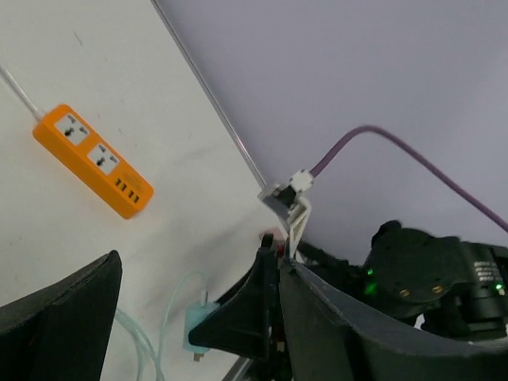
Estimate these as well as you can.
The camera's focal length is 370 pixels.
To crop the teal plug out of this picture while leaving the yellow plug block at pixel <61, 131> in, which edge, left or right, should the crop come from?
Right.

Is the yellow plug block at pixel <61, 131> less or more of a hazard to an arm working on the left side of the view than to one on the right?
More.

